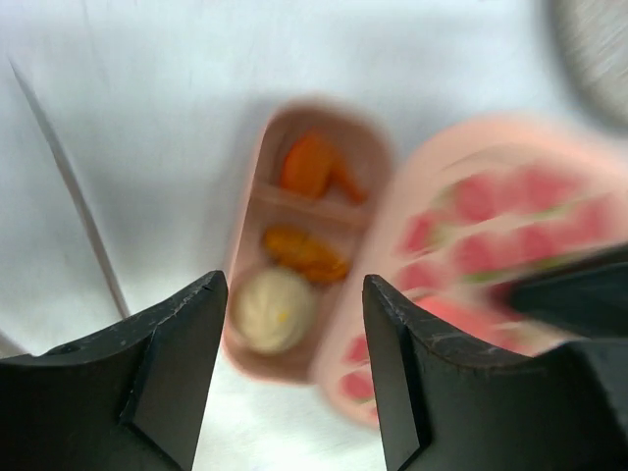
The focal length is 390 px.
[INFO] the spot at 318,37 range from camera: 31 centimetres
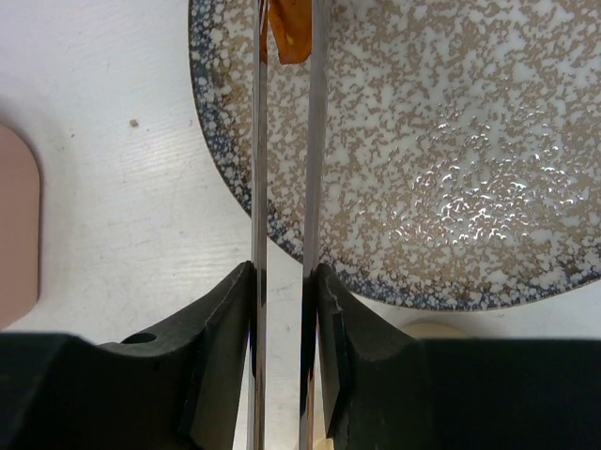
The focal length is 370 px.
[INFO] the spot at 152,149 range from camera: 25 centimetres
